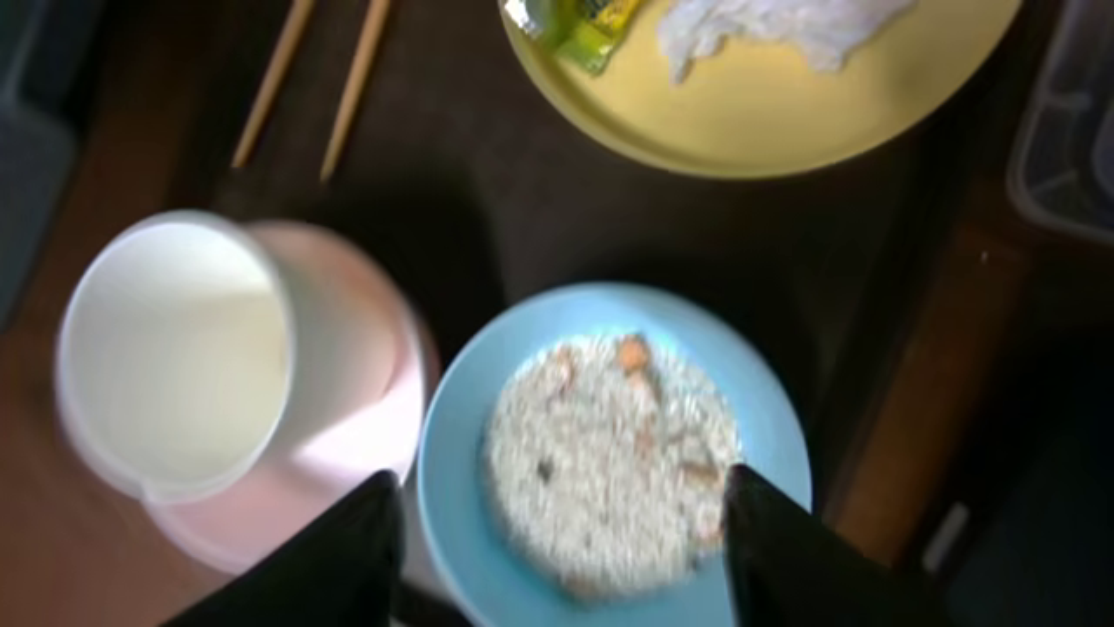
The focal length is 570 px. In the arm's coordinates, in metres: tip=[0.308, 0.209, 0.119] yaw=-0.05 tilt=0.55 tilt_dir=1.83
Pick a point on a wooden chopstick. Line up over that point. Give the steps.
Wooden chopstick: pixel (350, 89)
Going straight down, the gripper lands at: (608, 437)
Offset right in the picture ≈ -0.111 m
Offset up in the picture ≈ 0.143 m
Picture right, in the arm's axes = (cos(yaw), sin(yaw)) = (cos(-0.05), sin(-0.05)) = (0.999, -0.050)
Picture up, in the arm's axes = (-sin(yaw), cos(yaw)) = (0.050, 0.999)
Move = offset right × picture right + offset up × picture up = -0.111 × (0.999, -0.050) + 0.143 × (0.050, 0.999) = (-0.104, 0.148) m
Goal = tip + move = (0.308, 0.209) + (-0.104, 0.148) = (0.204, 0.357) m
Length of the move = √((-0.104)² + 0.148²) = 0.181 m
Lined up to begin with (within 0.02 m)? 0.181 ≥ 0.02, so no
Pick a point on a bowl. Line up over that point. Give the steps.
Bowl: pixel (505, 593)
Going straight down, the gripper lands at: (608, 437)
Offset right in the picture ≈ -0.034 m
Offset up in the picture ≈ -0.051 m
Picture right, in the arm's axes = (cos(yaw), sin(yaw)) = (cos(-0.05), sin(-0.05)) = (0.999, -0.050)
Picture up, in the arm's axes = (-sin(yaw), cos(yaw)) = (0.050, 0.999)
Move = offset right × picture right + offset up × picture up = -0.034 × (0.999, -0.050) + (-0.051) × (0.050, 0.999) = (-0.037, -0.049) m
Goal = tip + move = (0.308, 0.209) + (-0.037, -0.049) = (0.271, 0.160) m
Length of the move = √((-0.037)² + (-0.049)²) = 0.061 m
Lined up to begin with (within 0.02 m)? 0.061 ≥ 0.02, so no
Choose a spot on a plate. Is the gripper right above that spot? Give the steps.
Plate: pixel (759, 119)
Going straight down, the gripper lands at: (608, 437)
Offset right in the picture ≈ 0.055 m
Offset up in the picture ≈ 0.118 m
Picture right, in the arm's axes = (cos(yaw), sin(yaw)) = (cos(-0.05), sin(-0.05)) = (0.999, -0.050)
Picture up, in the arm's axes = (-sin(yaw), cos(yaw)) = (0.050, 0.999)
Move = offset right × picture right + offset up × picture up = 0.055 × (0.999, -0.050) + 0.118 × (0.050, 0.999) = (0.061, 0.115) m
Goal = tip + move = (0.308, 0.209) + (0.061, 0.115) = (0.369, 0.324) m
Length of the move = √(0.061² + 0.115²) = 0.130 m
Lined up (within 0.02 m)? 0.130 ≥ 0.02, so no
